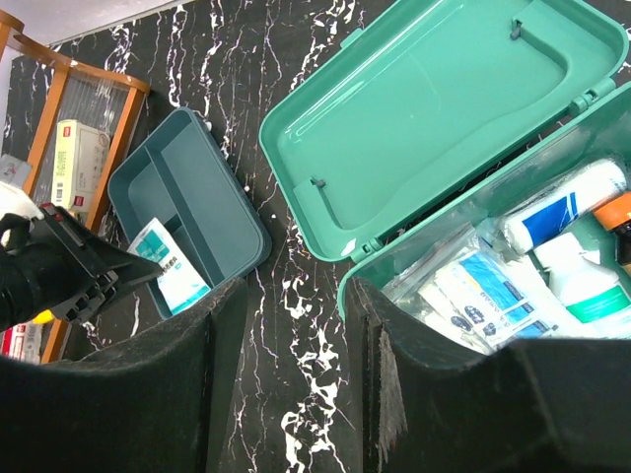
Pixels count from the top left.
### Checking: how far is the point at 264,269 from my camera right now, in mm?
~412 mm

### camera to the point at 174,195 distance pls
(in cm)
~45.6 cm

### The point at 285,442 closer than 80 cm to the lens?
yep

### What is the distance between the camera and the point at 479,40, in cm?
~27.0 cm

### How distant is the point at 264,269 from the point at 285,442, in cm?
~17.4 cm

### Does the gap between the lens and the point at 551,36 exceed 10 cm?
yep

